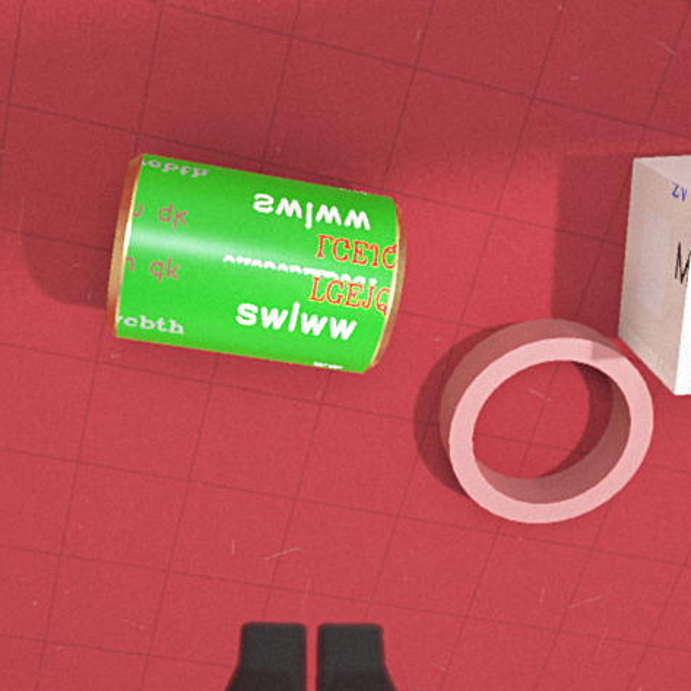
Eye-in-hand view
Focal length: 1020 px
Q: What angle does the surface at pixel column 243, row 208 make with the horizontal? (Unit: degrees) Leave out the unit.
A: 52
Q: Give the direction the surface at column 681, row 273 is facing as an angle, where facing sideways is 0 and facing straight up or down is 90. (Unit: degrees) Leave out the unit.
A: 1
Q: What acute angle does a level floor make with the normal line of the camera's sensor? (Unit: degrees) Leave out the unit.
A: 66
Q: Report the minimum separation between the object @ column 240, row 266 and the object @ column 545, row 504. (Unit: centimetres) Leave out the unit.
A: 5.4
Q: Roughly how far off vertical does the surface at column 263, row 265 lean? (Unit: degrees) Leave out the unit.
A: 71
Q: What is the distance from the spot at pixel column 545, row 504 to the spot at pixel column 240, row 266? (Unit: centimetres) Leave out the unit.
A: 20.7
